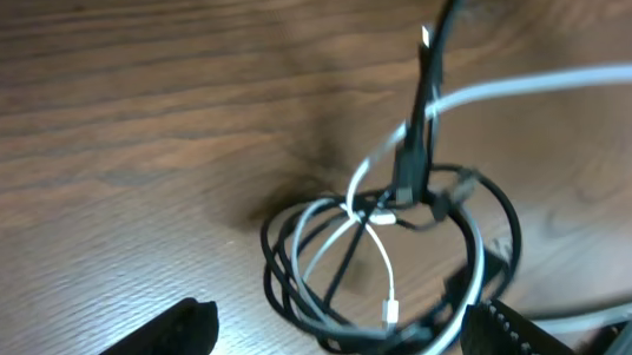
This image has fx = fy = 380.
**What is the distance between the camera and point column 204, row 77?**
Around 23.4 cm.

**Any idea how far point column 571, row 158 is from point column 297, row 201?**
Around 35.9 cm.

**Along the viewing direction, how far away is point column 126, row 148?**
Around 21.5 cm.

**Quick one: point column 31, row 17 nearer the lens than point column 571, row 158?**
Yes.

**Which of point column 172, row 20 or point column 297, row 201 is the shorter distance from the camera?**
Point column 172, row 20.

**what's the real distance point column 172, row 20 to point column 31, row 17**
Around 6.5 cm.

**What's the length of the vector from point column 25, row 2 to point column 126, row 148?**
Around 8.0 cm.

